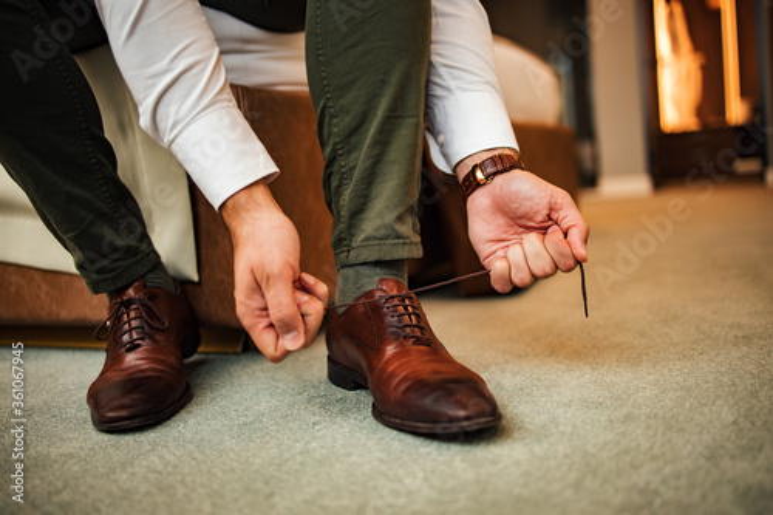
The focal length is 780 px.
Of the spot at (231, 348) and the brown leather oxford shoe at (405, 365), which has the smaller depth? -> The brown leather oxford shoe at (405, 365).
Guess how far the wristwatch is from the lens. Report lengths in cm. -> 82.9 centimetres.
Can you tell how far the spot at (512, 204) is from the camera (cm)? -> 80.5 centimetres.
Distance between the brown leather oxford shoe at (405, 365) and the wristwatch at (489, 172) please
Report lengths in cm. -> 23.2 centimetres.
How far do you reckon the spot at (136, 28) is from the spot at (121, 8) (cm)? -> 2.4 centimetres.
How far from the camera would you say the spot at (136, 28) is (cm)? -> 77.7 centimetres.
